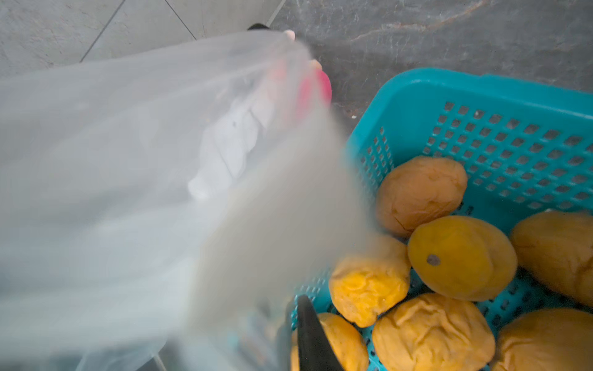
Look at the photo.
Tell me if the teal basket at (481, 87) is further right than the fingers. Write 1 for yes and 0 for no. 1
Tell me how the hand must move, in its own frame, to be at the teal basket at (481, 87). 14.2 cm to the right; 8.0 cm up; 10.5 cm forward
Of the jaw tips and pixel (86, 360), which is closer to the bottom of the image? pixel (86, 360)
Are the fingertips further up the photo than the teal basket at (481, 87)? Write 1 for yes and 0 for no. 0
